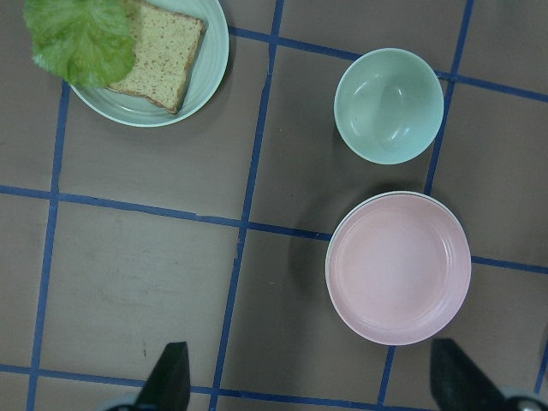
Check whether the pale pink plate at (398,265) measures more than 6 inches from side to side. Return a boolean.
true

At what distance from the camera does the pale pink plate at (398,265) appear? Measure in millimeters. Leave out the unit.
555

